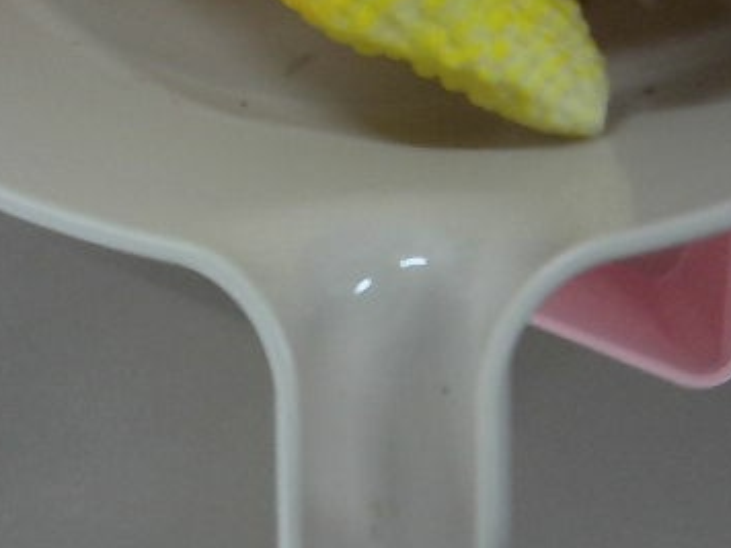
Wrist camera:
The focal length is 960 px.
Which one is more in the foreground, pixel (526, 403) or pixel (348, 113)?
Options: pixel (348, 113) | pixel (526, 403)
pixel (348, 113)
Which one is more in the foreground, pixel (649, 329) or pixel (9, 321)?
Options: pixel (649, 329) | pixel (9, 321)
pixel (649, 329)
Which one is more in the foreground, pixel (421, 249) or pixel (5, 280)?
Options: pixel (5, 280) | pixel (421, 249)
pixel (421, 249)
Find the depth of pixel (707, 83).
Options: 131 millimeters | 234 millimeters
131 millimeters
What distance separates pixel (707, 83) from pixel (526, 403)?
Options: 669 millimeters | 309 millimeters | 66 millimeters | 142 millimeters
309 millimeters
